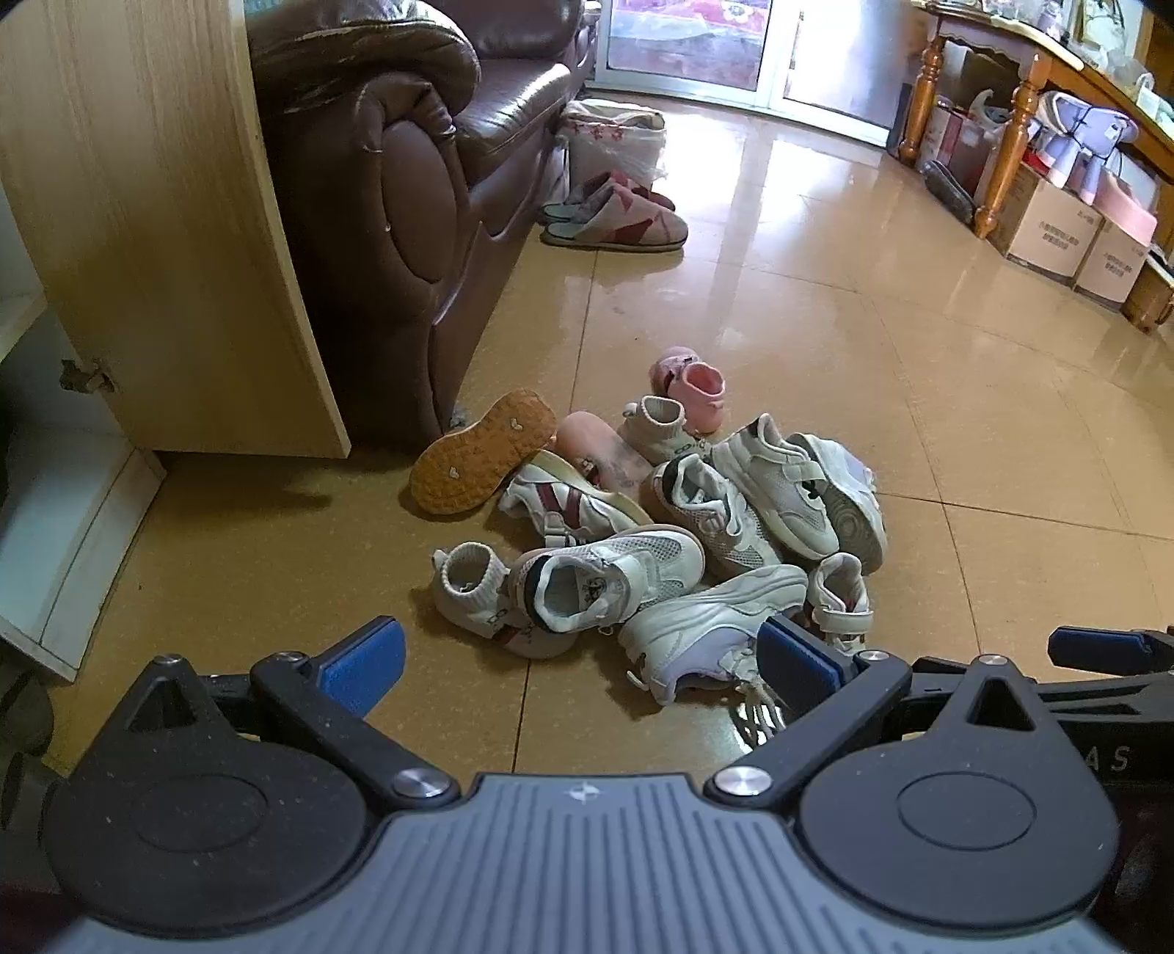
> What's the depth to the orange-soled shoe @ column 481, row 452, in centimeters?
52.6 cm
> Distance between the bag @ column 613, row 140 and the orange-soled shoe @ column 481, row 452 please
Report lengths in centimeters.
72.1 cm
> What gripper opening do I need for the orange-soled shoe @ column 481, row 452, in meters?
0.068 m
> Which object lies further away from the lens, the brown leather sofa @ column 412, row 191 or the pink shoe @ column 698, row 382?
The pink shoe
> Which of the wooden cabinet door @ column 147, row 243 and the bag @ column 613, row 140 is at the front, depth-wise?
The wooden cabinet door
